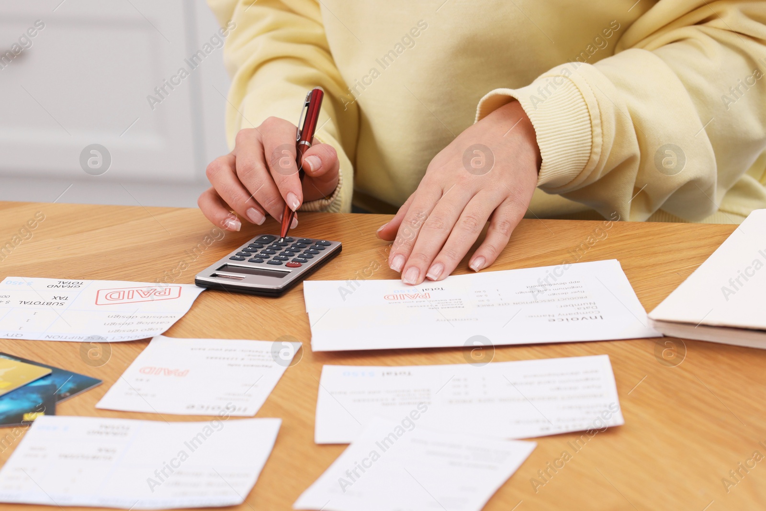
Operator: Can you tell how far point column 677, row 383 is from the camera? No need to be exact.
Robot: 17 in
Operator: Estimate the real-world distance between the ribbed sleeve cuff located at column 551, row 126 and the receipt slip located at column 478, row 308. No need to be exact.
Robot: 8 in
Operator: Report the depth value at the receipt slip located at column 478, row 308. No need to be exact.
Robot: 20 in
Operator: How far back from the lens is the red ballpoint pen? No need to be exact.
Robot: 26 in
